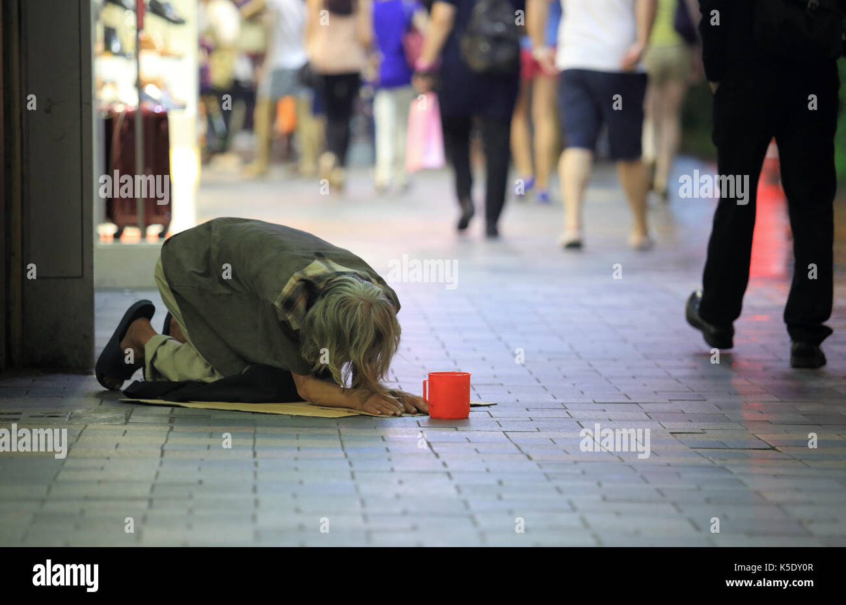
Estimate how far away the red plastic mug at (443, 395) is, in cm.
950.8
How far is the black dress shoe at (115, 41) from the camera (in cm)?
1653.1
